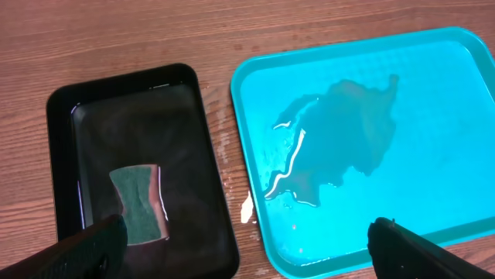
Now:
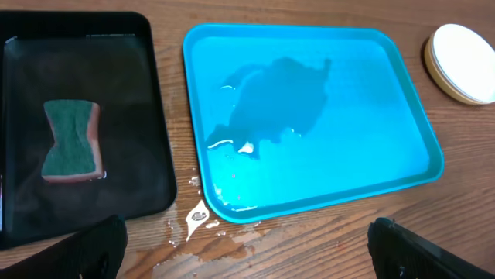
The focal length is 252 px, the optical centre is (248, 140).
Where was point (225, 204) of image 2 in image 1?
[287, 259]
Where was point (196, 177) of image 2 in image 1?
[256, 232]
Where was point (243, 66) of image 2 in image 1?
[296, 99]
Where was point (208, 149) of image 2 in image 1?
[265, 199]
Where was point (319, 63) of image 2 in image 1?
[385, 82]
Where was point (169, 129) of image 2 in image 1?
[224, 180]
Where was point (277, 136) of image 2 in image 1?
[338, 177]
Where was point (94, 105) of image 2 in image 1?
[153, 167]
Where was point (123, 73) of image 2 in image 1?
[175, 125]
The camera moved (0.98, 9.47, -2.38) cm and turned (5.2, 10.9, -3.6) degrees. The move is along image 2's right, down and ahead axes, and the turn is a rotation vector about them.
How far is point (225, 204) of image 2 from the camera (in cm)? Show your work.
Same point in image 1: (287, 259)
Lens distortion: small
Without the rotation = (287, 259) rotated by (-5.2, -10.9, 3.6) degrees = (231, 288)
Shift in y = 288 - 204 = 84 px
Pixels from centre = 288 - 140 = 148 px
Depth = (focal length × move down - pixels from centre × move ahead) / shift = (252 × 9.47 - 148 × (-2.38)) / 84 = (2386.44 - (-352.24)) / 84 = 2738.68 / 84 = 32.6 cm
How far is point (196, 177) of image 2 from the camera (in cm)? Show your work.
Same point in image 1: (256, 232)
Lens distortion: small
Without the rotation = (256, 232) rotated by (-5.2, -10.9, 3.6) degrees = (200, 259)
Shift in y = 259 - 177 = 82 px
Pixels from centre = 259 - 140 = 119 px
Depth = (focal length × move down - pixels from centre × move ahead) / shift = (252 × 9.47 - 119 × (-2.38)) / 82 = (2386.44 - (-283.22)) / 82 = 2669.66 / 82 = 32.6 cm
